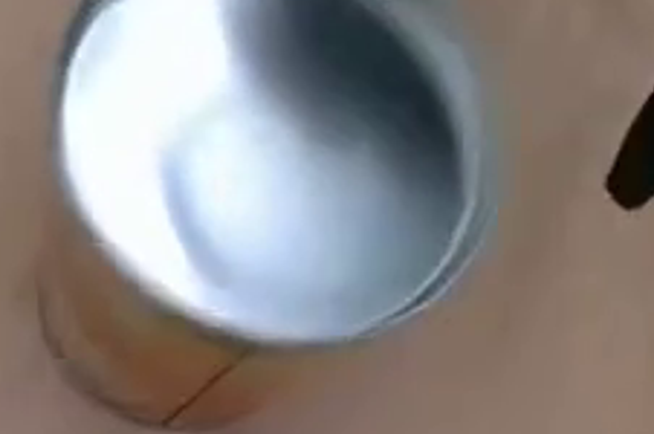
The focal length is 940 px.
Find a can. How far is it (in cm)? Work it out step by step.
Location: (273, 143)
Endpoints: (59, 169), (493, 169)
Size in the image = 493 − 59 = 434 px
True size ≈ 6.6 cm
Distance = focal length × true size ÷ size in the image = 940 × 6.6 ÷ 434 = 14.3 cm
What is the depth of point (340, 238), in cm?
13.9
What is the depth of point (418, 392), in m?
0.242
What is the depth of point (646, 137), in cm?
20.6
